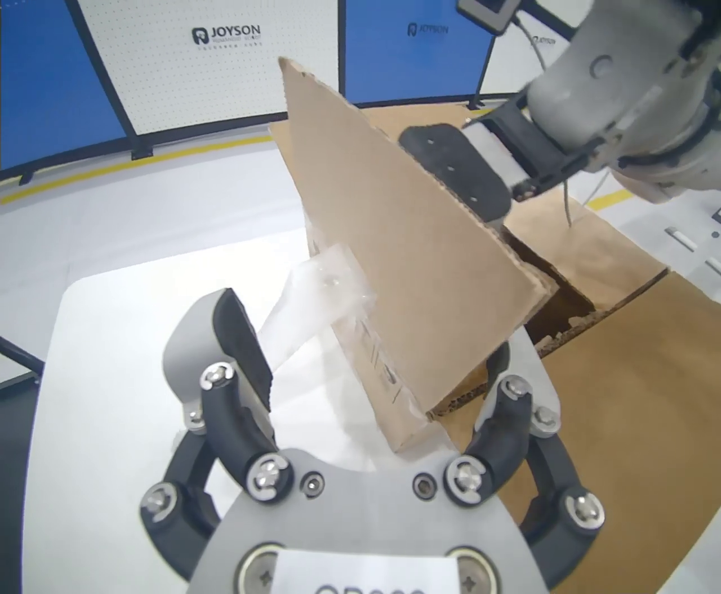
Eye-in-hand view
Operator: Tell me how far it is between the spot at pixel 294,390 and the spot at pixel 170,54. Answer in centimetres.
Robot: I get 217.5 centimetres.
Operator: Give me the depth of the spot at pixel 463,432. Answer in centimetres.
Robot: Somewhere near 15.3 centimetres.
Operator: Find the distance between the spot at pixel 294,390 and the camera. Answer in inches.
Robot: Maybe 12.6 inches.
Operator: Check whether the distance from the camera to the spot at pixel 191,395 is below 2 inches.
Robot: No.
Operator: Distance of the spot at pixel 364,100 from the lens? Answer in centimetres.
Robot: 210.7 centimetres, roughly.
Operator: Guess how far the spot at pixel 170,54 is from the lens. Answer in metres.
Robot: About 1.443 metres.
